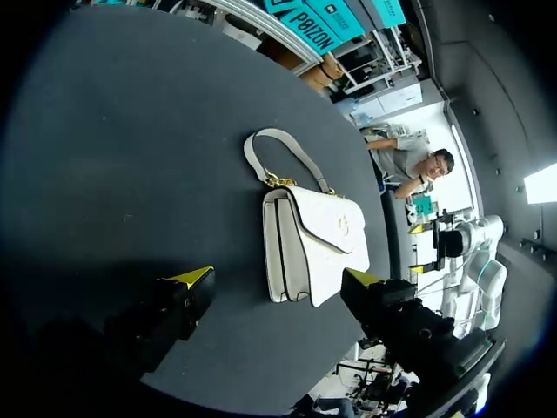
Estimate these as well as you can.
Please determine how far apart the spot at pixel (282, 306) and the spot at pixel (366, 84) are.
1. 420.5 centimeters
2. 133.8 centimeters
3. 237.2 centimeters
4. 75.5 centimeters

1.

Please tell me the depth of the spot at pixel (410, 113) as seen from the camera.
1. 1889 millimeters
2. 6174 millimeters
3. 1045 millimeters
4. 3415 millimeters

4.

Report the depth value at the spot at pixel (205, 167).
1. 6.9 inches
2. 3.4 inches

1.

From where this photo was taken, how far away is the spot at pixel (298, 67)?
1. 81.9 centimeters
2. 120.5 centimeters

1.

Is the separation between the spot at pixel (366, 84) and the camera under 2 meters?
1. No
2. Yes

1.

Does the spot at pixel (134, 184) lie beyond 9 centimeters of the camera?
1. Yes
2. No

1.

